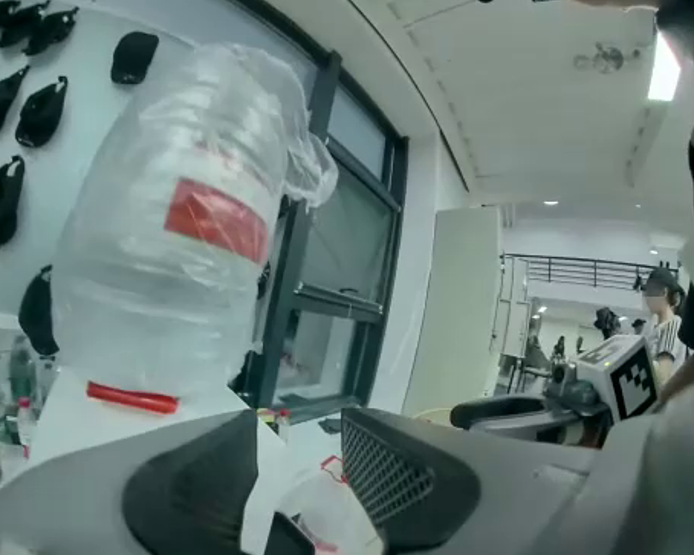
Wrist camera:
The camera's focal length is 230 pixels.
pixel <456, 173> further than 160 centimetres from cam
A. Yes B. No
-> A
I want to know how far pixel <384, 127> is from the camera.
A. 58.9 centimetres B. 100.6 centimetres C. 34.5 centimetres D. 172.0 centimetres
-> D
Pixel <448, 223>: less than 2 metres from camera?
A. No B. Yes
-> B
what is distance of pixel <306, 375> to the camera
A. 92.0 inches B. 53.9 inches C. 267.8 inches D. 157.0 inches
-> B
